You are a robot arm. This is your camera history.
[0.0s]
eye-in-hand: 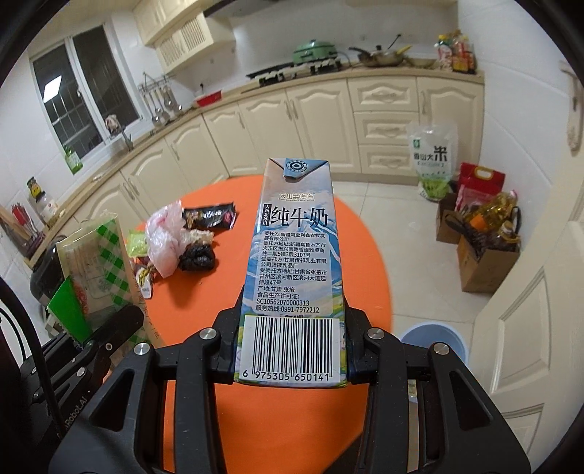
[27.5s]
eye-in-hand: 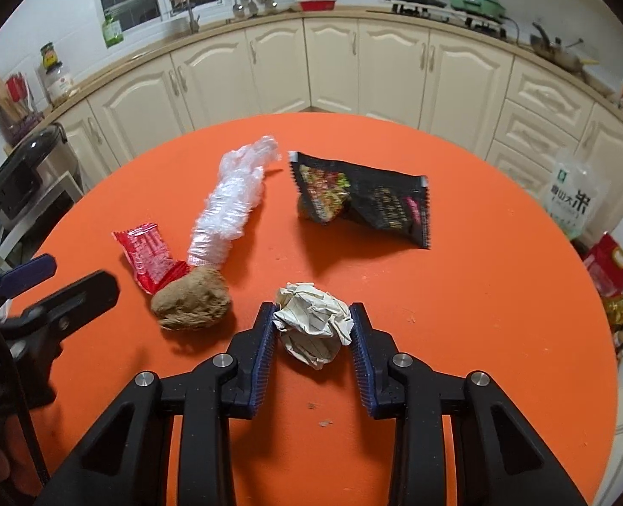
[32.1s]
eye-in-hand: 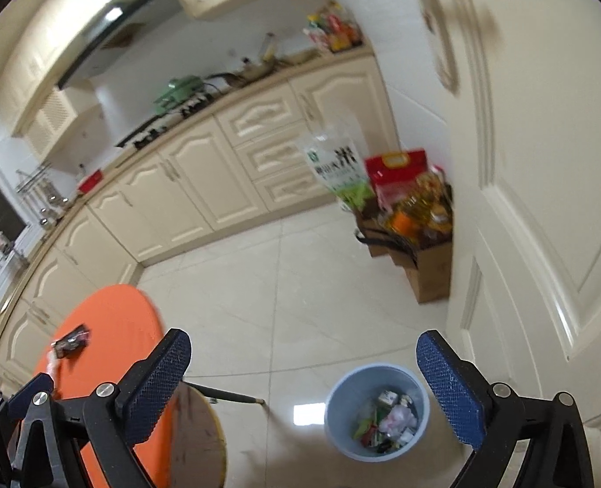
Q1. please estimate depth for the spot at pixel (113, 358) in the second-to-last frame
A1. About 0.119m.

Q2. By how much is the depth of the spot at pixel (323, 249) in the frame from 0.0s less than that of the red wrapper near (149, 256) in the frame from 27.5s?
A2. 0.051m.

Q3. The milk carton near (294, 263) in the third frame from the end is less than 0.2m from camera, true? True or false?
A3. True.

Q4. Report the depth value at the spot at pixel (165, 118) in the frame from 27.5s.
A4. About 1.009m.

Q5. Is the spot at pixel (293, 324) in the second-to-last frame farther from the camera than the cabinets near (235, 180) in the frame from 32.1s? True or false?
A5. False.

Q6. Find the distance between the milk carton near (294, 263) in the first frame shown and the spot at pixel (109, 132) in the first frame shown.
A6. About 2.252m.

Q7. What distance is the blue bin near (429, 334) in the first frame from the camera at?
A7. About 0.567m.

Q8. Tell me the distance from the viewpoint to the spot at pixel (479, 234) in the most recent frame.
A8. About 0.363m.

